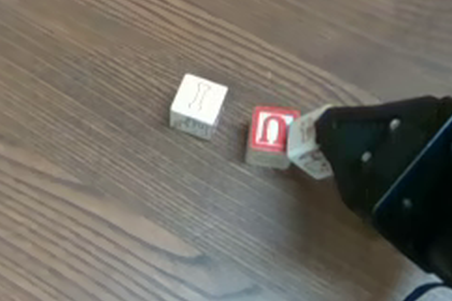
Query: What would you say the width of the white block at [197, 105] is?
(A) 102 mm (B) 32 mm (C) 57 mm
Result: B
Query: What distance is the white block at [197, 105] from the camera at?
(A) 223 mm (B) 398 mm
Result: B
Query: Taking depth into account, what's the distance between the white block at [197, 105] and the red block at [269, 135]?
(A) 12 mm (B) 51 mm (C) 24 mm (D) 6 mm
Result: B
